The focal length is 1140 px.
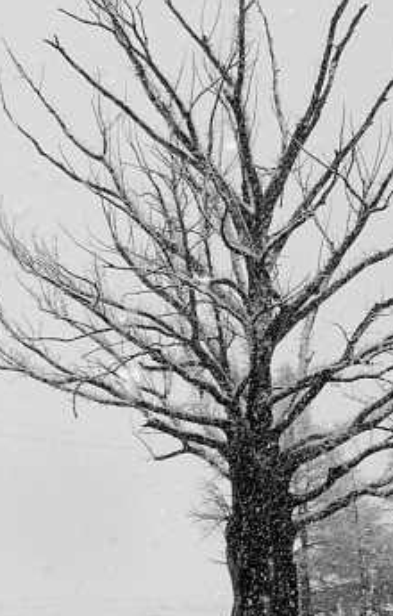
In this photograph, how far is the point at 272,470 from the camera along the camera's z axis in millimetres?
15760

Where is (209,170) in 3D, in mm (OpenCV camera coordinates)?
(196, -1911, 16320)

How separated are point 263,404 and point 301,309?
1.61m

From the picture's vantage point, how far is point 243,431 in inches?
618

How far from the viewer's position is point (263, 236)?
16.9m

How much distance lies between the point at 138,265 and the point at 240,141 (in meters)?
2.62

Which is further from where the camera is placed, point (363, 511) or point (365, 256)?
point (363, 511)

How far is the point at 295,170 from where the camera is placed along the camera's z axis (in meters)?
17.5

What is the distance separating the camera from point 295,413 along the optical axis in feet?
52.4

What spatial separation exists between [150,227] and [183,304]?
4.96 ft

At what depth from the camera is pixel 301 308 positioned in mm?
16525

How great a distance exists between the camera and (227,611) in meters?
51.9

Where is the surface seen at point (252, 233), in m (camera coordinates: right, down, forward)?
(0.82, -1.08, 16.77)

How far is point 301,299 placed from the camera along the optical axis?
16.5m

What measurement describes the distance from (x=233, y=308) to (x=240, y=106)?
329 cm

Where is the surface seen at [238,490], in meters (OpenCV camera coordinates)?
(0.58, 2.54, 15.76)

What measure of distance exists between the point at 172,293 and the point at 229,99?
345 centimetres

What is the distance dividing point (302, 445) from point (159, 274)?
10.7 feet

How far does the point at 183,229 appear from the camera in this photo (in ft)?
54.1

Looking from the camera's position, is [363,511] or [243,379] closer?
[243,379]
